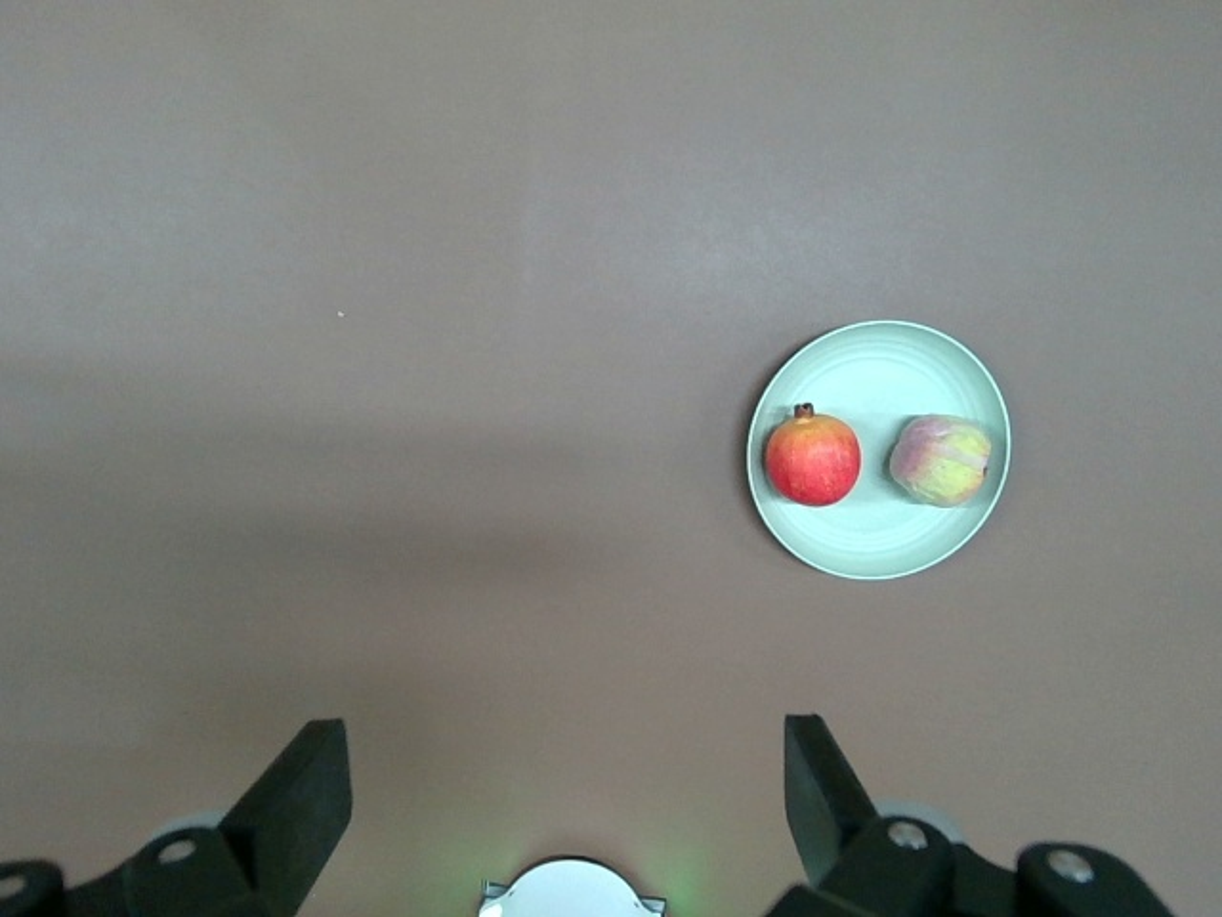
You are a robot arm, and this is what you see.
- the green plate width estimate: 0.224m
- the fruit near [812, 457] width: 0.076m
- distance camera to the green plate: 0.636m
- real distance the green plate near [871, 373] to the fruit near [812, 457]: 0.111m
